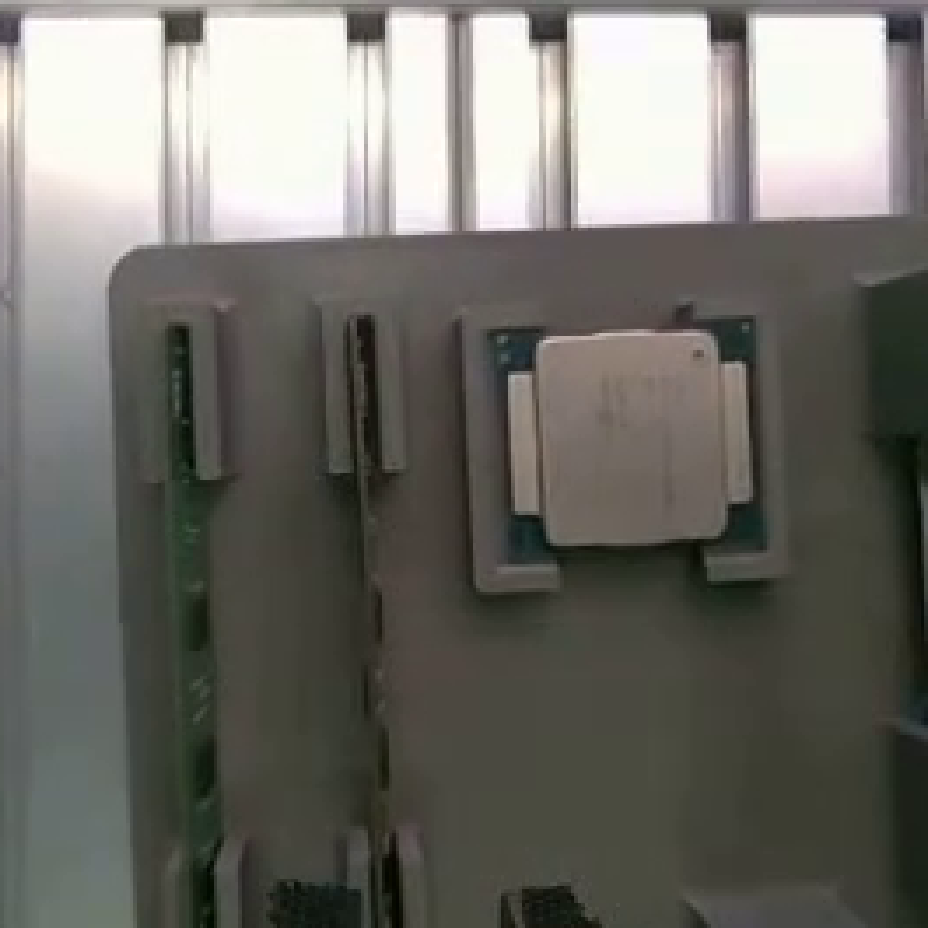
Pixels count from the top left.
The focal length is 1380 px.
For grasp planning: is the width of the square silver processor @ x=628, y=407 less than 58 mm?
yep
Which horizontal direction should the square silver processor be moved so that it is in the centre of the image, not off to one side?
left
